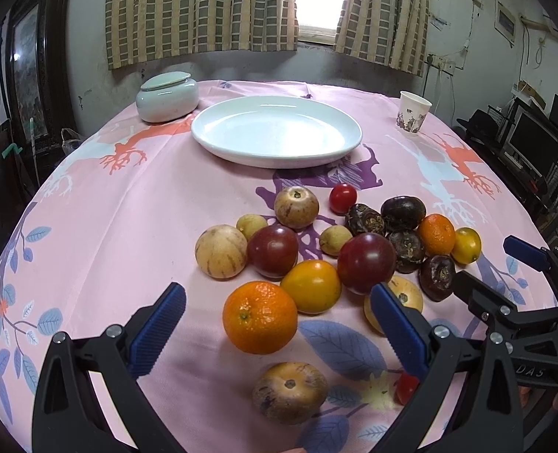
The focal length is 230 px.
From the camera's point of view, which is nearer: the white plate seen at (277,157) or pixel (151,287)? -> pixel (151,287)
Where along the depth axis is the pink tablecloth seen at (104,220), counting from the camera, in centimeters? Roughly is fine. -> around 20cm
The pink tablecloth seen at (104,220) and pixel (135,222): distance, in centimeters? Roughly is fine. -> around 4cm
Give me the range from the camera to pixel (324,222). Give it in centimeters. Roughly is fine. -> around 22cm
How far is the white plate seen at (277,157) away from pixel (382,350), in centimeters? Roughly is fine. -> around 20cm
Tell me the distance between the camera and pixel (372,390). Give it in centimeters. Roughly is fine. -> around 12cm
Between pixel (135,222) and pixel (379,396), which is nearer the lens? -> pixel (379,396)
